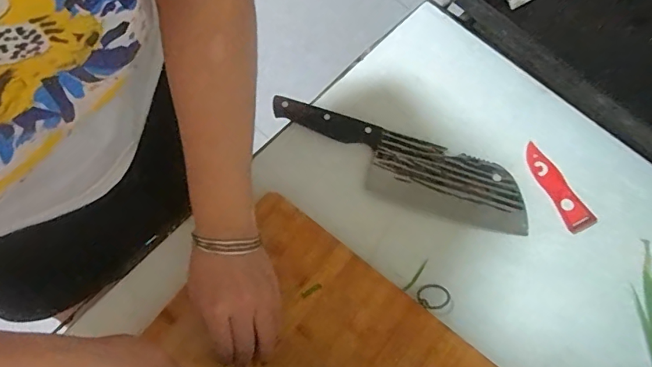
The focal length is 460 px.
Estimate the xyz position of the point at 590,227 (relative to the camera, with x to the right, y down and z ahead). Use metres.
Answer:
(0.278, 0.046, 0.489)

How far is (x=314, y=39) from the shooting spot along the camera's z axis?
1.402m

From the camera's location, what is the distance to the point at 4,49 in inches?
8.99

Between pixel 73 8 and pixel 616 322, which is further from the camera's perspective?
pixel 616 322

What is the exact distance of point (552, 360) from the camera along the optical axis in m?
0.443

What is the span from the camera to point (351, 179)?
51.9cm

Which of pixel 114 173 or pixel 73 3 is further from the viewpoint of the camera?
pixel 114 173

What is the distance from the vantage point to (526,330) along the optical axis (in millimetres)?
457

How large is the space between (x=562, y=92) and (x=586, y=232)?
6.35 inches

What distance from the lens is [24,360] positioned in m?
0.298

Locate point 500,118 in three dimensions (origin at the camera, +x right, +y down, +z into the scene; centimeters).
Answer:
(20.2, -7.5, 53.9)

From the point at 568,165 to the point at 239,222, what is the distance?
1.188ft

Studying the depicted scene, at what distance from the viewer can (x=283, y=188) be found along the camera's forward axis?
1.723 feet

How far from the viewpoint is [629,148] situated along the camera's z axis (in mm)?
516

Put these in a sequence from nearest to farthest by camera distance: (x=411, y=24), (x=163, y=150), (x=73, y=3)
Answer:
1. (x=73, y=3)
2. (x=163, y=150)
3. (x=411, y=24)

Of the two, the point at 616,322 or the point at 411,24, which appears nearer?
the point at 616,322

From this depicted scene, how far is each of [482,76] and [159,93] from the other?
1.226ft

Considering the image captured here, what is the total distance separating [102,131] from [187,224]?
16.1cm

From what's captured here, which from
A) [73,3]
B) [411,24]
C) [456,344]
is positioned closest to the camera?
[73,3]

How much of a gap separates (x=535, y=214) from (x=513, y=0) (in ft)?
0.759

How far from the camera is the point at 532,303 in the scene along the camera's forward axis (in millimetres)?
465

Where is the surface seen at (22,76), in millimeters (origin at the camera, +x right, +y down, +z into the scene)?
(-166, -59, 254)

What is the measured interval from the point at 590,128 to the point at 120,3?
497 mm
